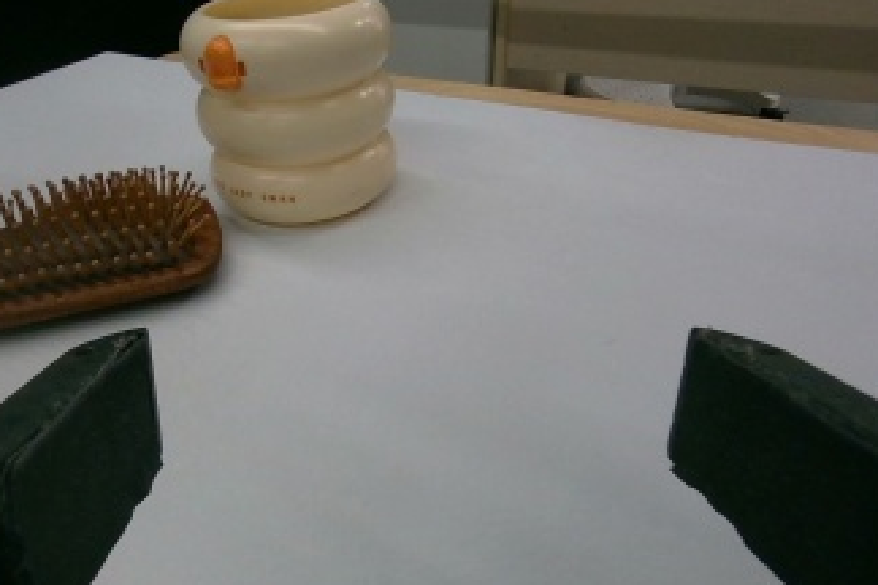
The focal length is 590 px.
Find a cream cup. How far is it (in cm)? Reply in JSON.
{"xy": [272, 44], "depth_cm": 25.1}
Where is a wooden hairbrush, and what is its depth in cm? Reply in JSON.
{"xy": [107, 242], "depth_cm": 26.1}
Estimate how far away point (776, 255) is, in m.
0.26
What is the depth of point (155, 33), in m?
1.50
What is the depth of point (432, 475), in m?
0.18
